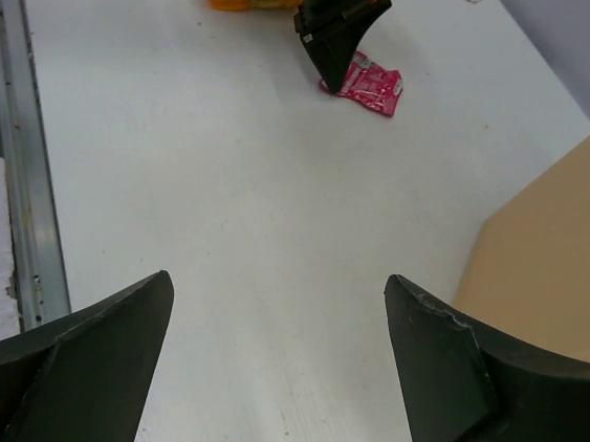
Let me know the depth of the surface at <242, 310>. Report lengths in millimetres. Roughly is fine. approximately 394 millimeters
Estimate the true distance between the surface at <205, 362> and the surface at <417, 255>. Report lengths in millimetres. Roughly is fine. approximately 248 millimeters
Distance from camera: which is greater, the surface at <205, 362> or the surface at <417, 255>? the surface at <417, 255>
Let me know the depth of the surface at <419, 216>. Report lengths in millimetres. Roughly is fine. approximately 472 millimeters
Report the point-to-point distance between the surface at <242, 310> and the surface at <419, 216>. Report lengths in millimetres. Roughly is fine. approximately 228 millimeters
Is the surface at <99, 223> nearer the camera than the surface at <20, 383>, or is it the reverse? the surface at <20, 383>
